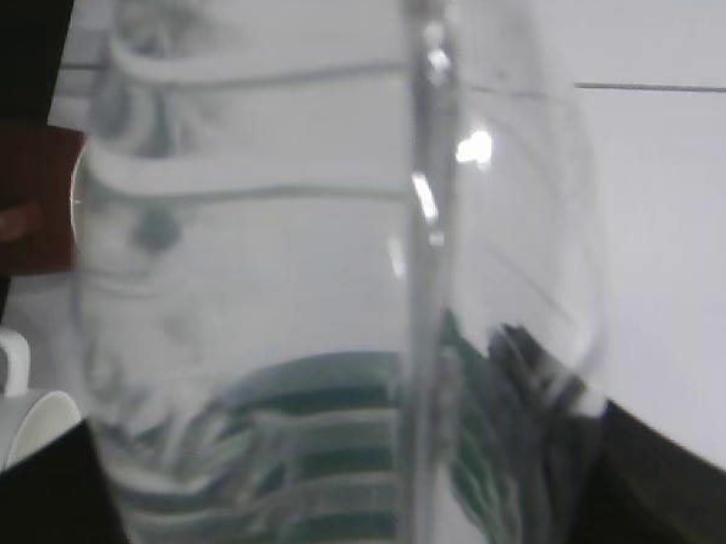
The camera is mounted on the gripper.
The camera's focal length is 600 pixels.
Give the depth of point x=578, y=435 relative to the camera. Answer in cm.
Maybe 8.3 cm.

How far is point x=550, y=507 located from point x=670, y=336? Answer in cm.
Straight line: 40.6 cm.

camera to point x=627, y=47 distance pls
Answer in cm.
I'd say 43.7 cm.

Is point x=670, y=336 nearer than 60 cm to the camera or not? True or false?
True

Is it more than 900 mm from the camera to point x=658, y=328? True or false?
False

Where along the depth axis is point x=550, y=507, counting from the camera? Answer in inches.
About 3.6 in from the camera.

